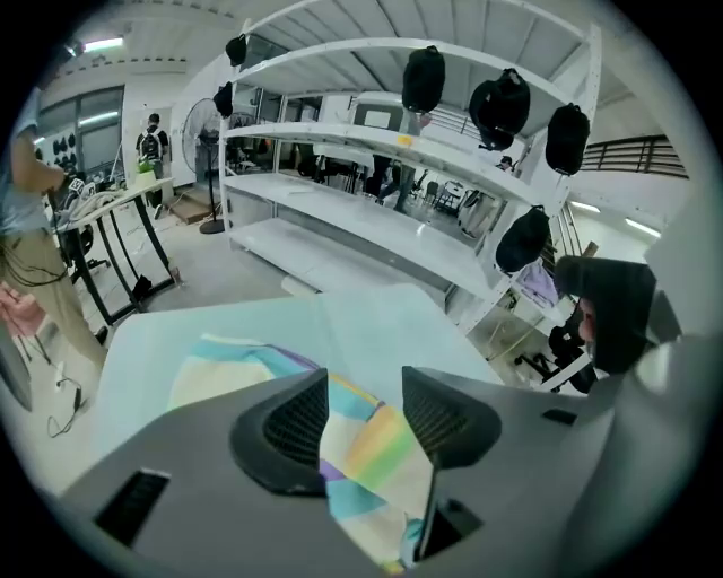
The camera is separated from the long white rack at x=372, y=225 by 31.3in.
Measured from the camera, pixel x=251, y=332 is 8.4in away.
Checking pixel x=312, y=142 against pixel x=381, y=306, the one with less depth is pixel x=381, y=306.
Checking pixel x=269, y=307 against pixel x=243, y=230, the farther from the camera turns out to be pixel x=243, y=230.
The distance between the lens and pixel x=247, y=277 is 45.8in.
From where the picture was taken, pixel x=355, y=220 is about 30.7in away.
